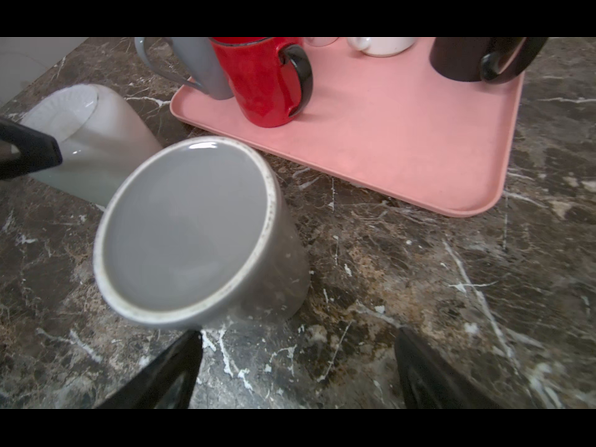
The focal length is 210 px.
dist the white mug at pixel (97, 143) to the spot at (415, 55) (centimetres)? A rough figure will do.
Approximately 35 centimeters
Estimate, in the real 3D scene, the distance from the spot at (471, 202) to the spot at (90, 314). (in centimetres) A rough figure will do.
Approximately 36 centimeters
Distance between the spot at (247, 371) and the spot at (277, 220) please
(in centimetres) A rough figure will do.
Approximately 14 centimeters
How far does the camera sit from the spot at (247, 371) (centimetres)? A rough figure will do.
Approximately 16 centimeters
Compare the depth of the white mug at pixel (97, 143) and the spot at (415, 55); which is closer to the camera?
The white mug at pixel (97, 143)
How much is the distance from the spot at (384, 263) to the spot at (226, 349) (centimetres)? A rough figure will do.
Approximately 14 centimeters
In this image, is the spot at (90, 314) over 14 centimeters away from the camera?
Yes
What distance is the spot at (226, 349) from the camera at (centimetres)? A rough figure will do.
Approximately 17 centimeters
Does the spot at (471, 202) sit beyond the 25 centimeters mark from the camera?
No
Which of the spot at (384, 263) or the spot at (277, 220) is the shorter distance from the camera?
The spot at (277, 220)
